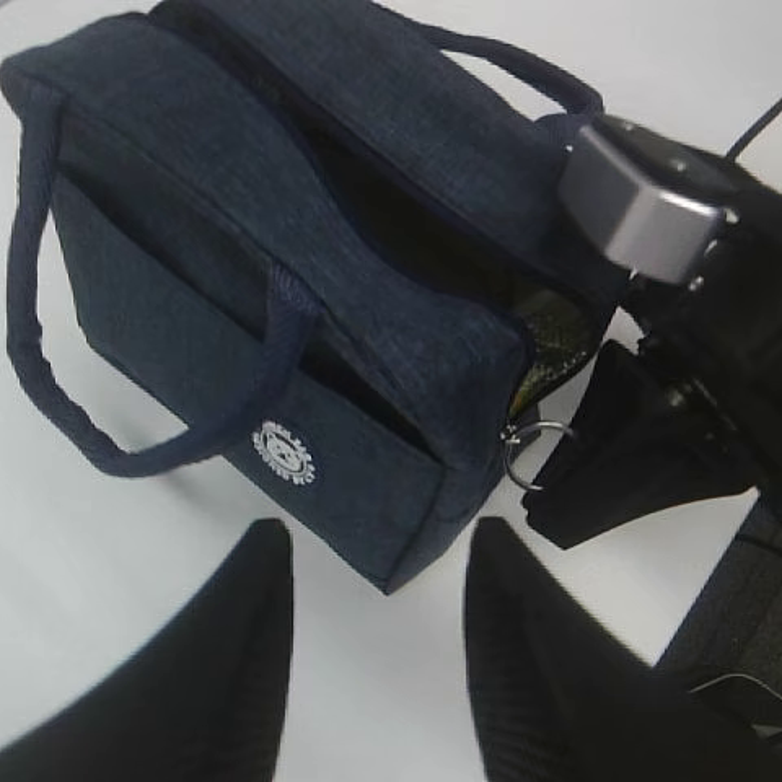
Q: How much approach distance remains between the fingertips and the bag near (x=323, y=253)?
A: Along where the gripper points, the separation between its tips and the bag near (x=323, y=253) is 13.3cm.
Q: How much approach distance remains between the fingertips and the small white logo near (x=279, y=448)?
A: Along where the gripper points, the separation between its tips and the small white logo near (x=279, y=448) is 16.1cm.
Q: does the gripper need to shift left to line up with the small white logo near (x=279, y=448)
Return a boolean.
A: true
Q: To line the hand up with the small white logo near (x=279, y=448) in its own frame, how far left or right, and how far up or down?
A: The in-plane displacement from the gripper axis to the small white logo near (x=279, y=448) amounts to 3.5cm to the left and 5.7cm down.
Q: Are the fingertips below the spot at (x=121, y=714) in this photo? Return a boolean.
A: False.
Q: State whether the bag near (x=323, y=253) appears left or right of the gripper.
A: The side of the gripper that the bag near (x=323, y=253) is on is the left.
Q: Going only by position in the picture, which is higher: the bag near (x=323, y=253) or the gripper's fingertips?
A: In the picture, the bag near (x=323, y=253) appears higher than the gripper's fingertips.
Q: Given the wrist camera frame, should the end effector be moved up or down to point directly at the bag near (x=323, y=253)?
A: For the fingers to point right at the bag near (x=323, y=253), the wrist-cam view says move up.
